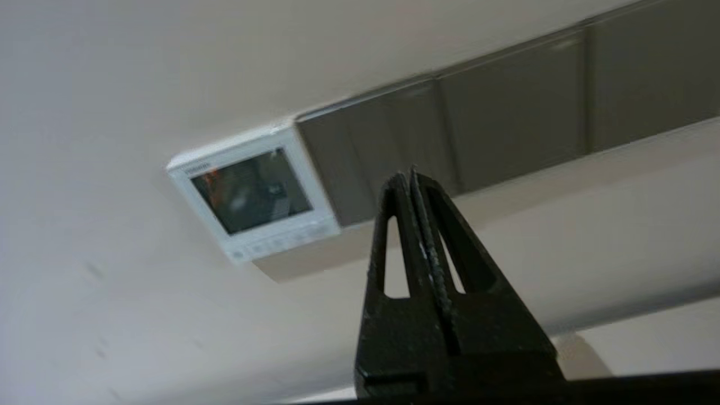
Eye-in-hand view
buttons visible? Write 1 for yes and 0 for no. 1
